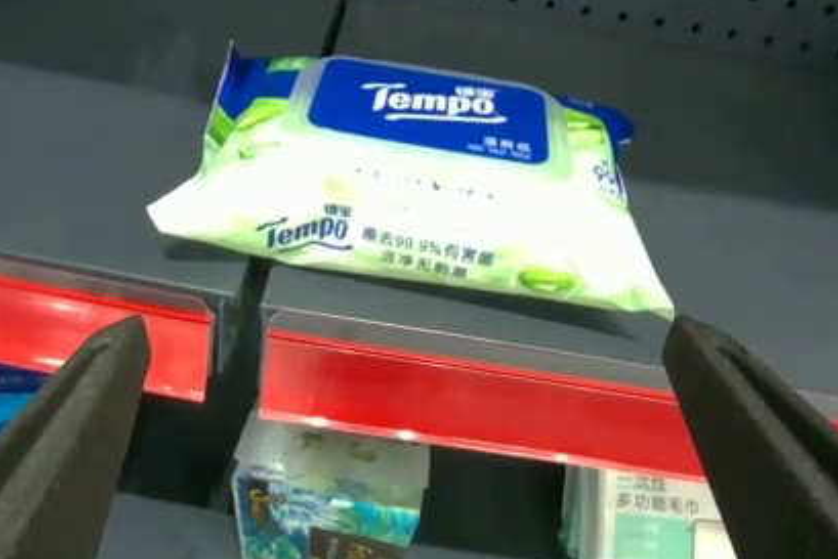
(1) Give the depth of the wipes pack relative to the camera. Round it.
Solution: Approximately 0.25 m.
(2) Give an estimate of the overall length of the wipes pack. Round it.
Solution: Approximately 0.18 m.
